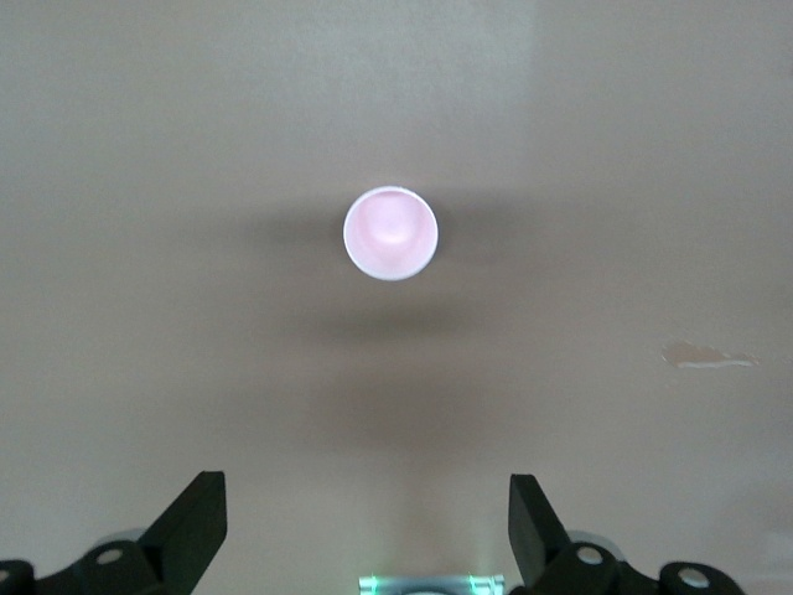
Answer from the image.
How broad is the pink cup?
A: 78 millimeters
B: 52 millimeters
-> A
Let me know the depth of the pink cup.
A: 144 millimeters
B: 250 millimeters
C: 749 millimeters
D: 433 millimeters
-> D
